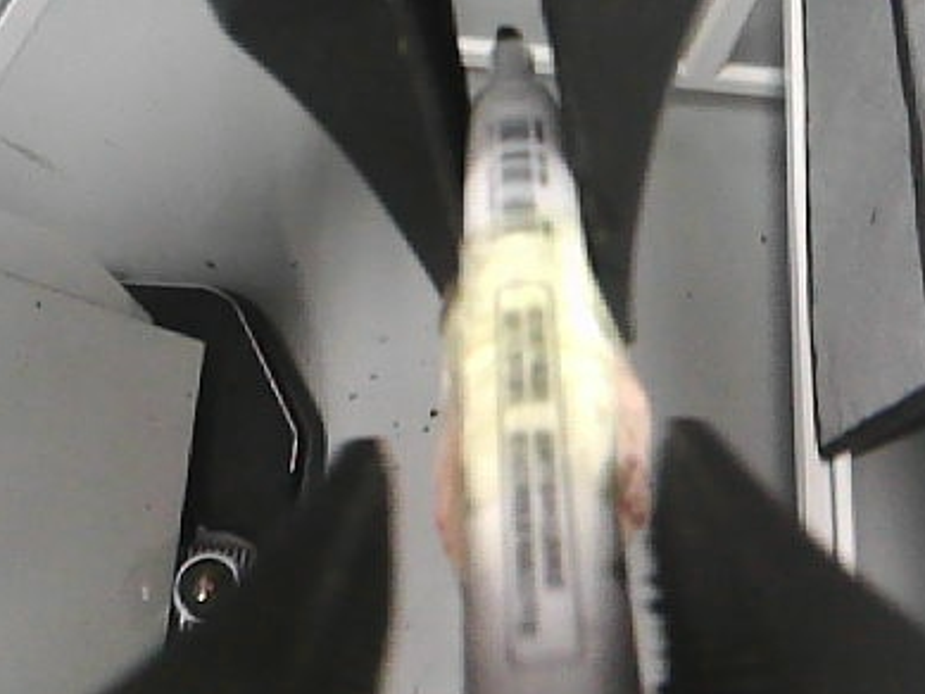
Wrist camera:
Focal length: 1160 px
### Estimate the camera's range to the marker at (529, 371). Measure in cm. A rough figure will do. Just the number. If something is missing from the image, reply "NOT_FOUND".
11

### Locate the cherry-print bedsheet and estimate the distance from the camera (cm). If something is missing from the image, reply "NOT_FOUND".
NOT_FOUND

